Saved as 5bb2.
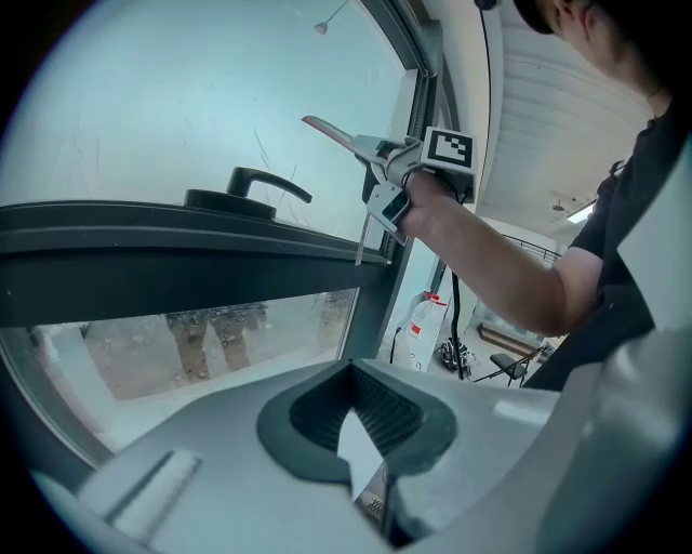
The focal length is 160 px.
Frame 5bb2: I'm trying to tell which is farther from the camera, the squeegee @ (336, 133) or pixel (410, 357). My answer is pixel (410, 357).
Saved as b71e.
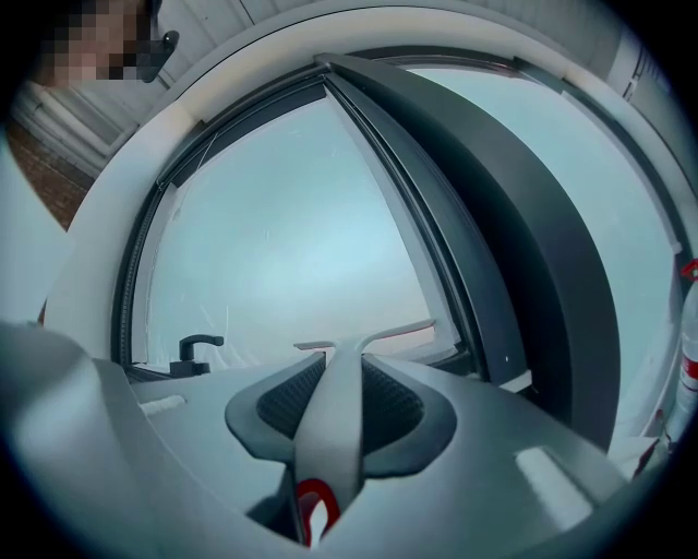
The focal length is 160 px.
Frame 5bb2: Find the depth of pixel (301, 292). Roughly 10.9 in.
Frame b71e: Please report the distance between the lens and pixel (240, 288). Approximately 9.4 in.
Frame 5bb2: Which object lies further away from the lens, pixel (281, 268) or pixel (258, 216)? Pixel (281, 268).
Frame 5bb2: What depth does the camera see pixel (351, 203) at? It's 15.6 in away.
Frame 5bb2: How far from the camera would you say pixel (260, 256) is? 7.6 in, roughly.
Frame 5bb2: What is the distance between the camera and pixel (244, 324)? Around 12.2 in.
